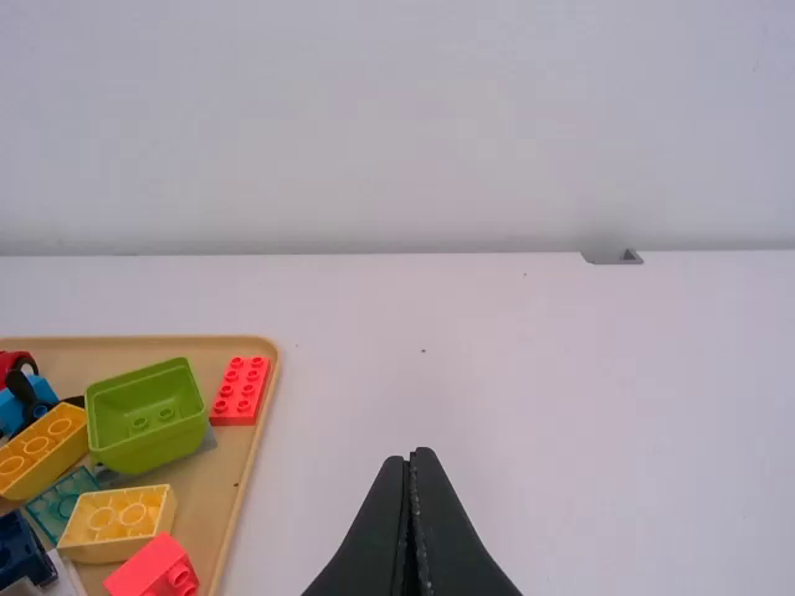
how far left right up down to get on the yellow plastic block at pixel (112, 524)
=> It needs 6.2 inches left and 5.8 inches down.
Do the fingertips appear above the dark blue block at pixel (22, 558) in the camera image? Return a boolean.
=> True.
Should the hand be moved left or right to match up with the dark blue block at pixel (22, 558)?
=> Left, judging by the image.
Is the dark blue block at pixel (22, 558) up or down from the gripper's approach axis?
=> It's down in the gripper's frame.
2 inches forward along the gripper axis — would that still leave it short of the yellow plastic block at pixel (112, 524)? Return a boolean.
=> True
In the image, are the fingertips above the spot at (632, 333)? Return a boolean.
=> False.
